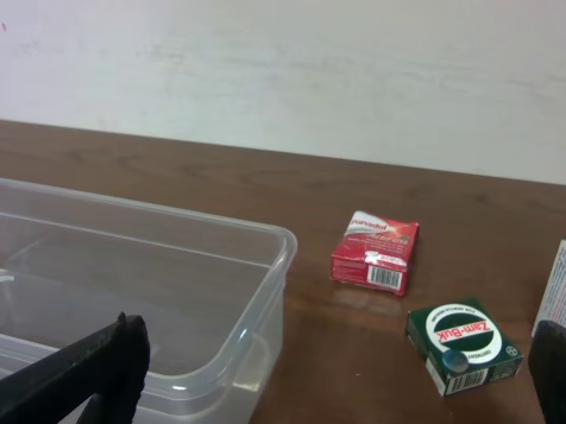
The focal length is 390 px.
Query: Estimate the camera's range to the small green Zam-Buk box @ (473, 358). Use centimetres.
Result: 26.9 cm
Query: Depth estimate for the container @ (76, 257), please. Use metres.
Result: 0.326 m
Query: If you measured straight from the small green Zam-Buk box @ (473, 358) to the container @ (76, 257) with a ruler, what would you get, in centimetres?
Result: 32.9 cm
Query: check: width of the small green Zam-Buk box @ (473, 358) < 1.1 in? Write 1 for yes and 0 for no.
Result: 0
